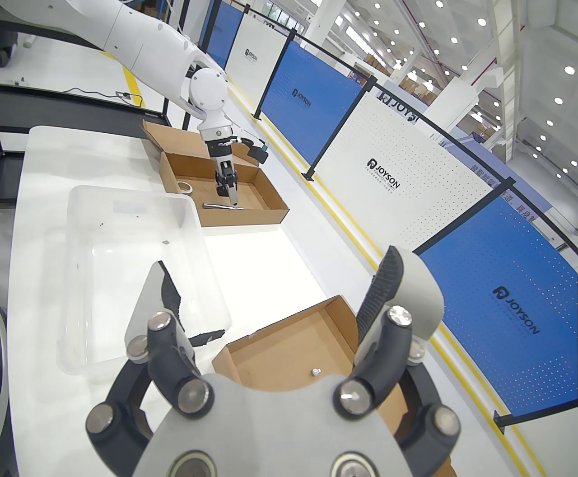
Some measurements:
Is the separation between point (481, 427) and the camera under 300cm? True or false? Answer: True.
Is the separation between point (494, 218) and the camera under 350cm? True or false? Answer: True.
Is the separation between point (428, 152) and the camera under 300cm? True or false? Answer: True.
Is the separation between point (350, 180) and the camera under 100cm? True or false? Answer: False.
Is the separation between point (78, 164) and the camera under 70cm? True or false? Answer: True.
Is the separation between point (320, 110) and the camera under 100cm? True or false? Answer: False.
